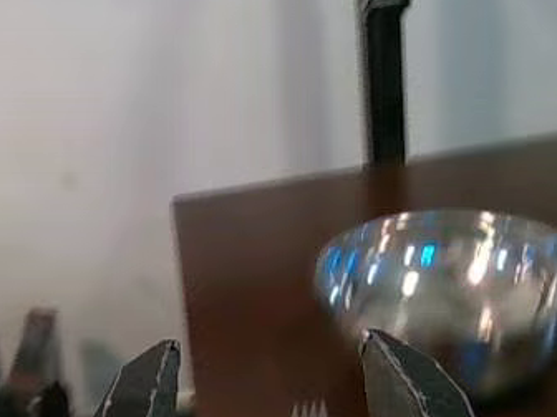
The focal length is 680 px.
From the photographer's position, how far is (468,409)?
84 millimetres

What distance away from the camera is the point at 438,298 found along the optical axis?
43.3cm

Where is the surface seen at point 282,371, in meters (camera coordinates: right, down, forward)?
(0.003, 0.108, 0.441)

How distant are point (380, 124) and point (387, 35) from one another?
0.12 metres

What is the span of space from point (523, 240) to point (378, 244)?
0.297 feet

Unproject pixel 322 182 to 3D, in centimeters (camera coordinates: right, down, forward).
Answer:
(5.0, -2.9, 81.5)

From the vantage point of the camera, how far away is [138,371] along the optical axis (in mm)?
91

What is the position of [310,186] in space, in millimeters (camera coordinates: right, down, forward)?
(37, -25, 808)

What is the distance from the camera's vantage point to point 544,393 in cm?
39.9

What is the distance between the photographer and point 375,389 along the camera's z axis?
0.337 feet

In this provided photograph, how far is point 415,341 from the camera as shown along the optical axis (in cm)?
38.1

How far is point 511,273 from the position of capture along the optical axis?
0.43m

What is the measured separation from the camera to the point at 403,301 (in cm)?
43.1

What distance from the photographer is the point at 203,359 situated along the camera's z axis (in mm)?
466
